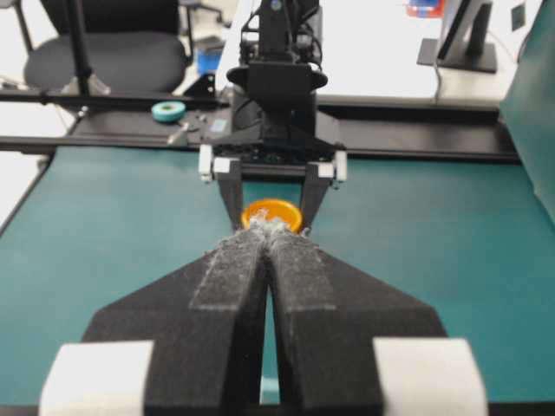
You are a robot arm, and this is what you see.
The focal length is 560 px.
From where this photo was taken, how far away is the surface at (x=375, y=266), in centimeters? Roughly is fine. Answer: 57
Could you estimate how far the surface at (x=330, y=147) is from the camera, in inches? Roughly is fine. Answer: 19
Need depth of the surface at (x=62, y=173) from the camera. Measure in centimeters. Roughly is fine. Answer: 71
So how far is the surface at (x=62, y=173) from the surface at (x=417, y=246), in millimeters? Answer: 441
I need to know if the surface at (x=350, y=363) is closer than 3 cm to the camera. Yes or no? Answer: no
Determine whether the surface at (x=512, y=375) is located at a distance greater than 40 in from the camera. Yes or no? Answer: no
